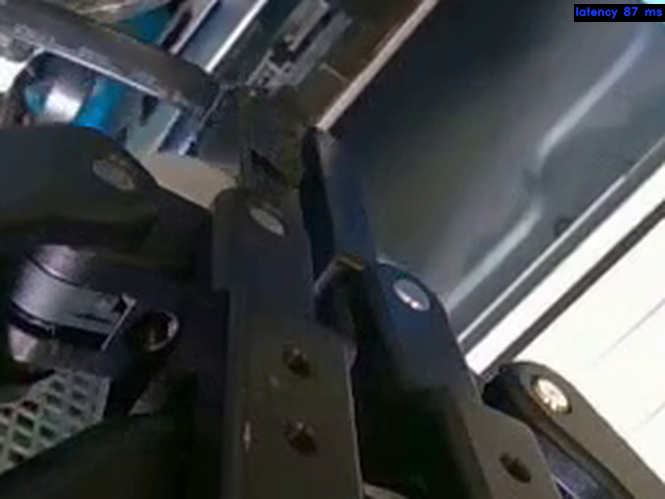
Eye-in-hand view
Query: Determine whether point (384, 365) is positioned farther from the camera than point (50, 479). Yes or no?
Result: yes
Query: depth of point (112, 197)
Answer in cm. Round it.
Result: 11
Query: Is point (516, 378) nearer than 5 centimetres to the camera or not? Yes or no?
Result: no
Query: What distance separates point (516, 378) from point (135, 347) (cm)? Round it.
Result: 4
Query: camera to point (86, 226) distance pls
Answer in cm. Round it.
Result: 10
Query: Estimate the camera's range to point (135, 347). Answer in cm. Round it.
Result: 11
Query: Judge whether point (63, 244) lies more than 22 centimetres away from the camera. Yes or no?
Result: no
